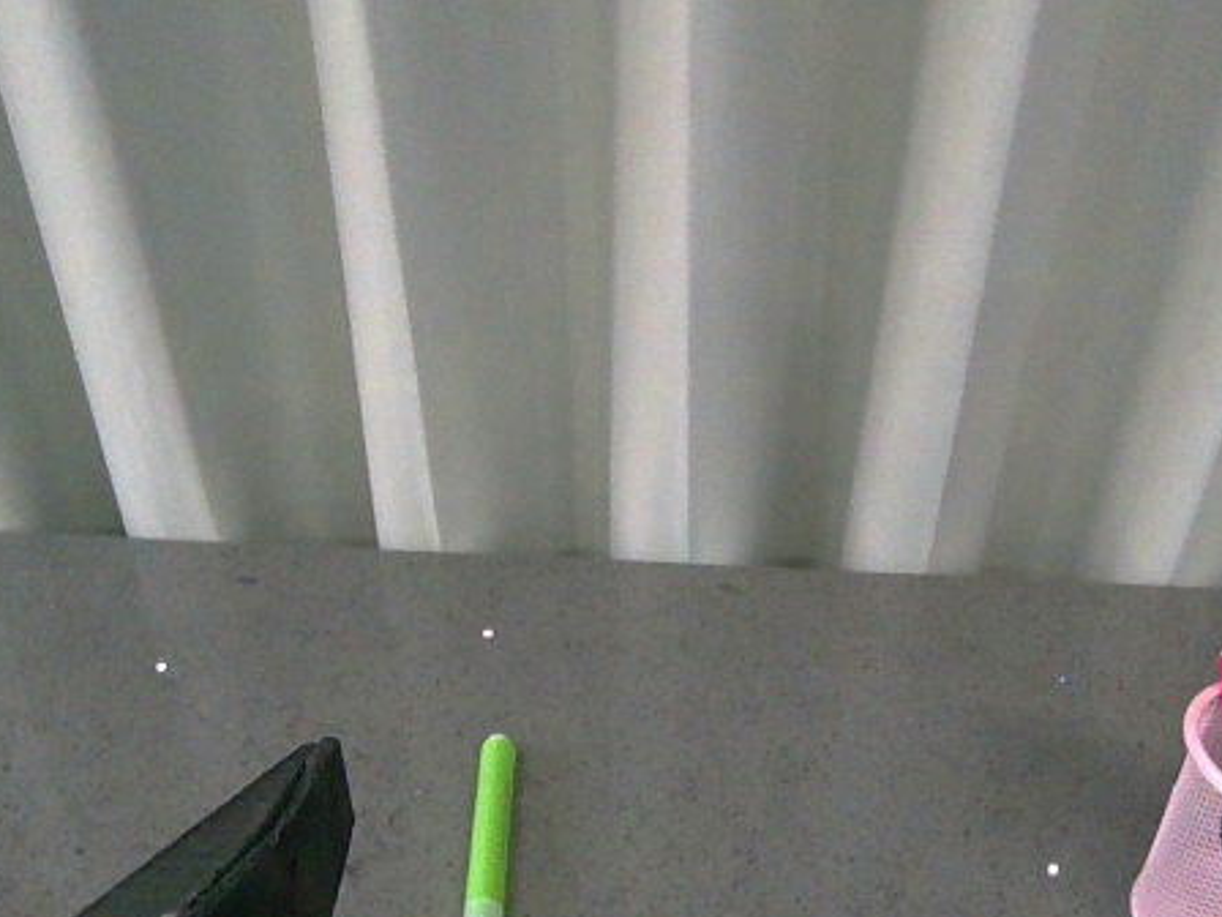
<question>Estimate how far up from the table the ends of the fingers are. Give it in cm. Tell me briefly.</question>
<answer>The tool tip's height over the table is 28 centimetres.</answer>
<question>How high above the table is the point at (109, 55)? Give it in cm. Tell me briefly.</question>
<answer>The point at (109, 55) is 28 centimetres above the table.</answer>
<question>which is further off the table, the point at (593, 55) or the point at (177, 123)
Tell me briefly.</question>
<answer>The one that's higher is the point at (593, 55).</answer>
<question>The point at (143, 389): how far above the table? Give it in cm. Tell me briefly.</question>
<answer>The point at (143, 389) is 11 centimetres above the table.</answer>
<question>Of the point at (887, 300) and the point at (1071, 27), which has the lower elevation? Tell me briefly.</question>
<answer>The one that's lower is the point at (887, 300).</answer>
